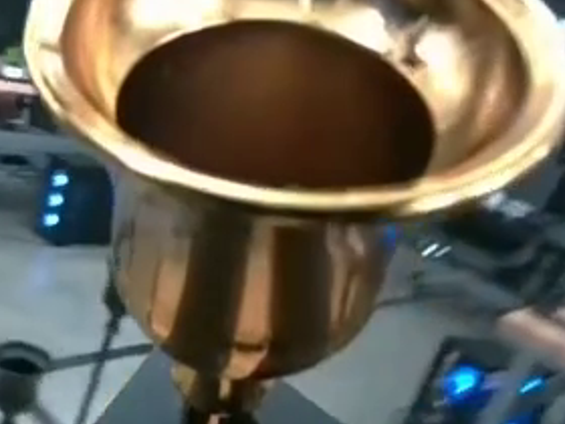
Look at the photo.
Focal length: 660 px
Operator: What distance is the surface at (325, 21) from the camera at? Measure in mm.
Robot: 82
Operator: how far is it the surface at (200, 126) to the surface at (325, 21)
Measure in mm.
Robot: 19
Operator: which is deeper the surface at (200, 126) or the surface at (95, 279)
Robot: surface at (95, 279)
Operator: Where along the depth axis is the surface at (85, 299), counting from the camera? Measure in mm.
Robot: 3421
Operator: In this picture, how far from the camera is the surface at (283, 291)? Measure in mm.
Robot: 63
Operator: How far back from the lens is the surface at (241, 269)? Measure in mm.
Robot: 61
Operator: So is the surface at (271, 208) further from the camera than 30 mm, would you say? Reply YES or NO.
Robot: YES
